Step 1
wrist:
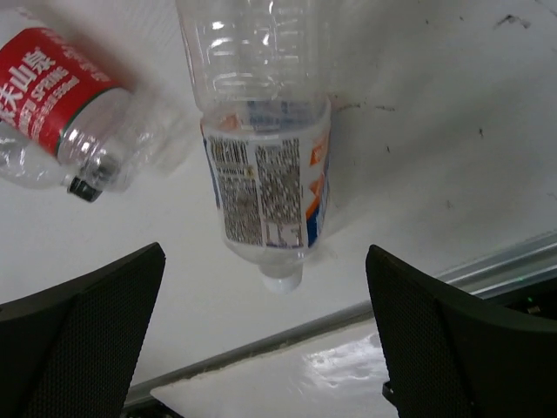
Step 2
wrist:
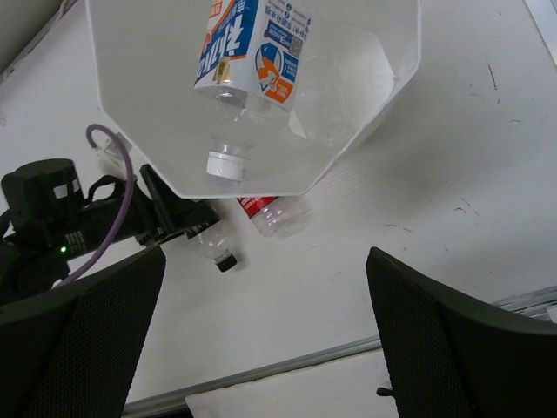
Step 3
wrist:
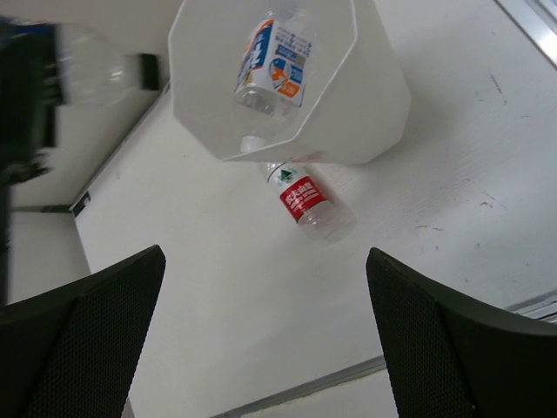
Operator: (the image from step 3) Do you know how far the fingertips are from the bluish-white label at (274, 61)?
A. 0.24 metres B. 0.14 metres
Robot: A.
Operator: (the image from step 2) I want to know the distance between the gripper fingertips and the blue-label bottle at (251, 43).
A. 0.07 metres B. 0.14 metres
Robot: B.
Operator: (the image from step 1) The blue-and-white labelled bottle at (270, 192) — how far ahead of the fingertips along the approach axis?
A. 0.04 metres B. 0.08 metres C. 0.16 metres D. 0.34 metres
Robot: A.
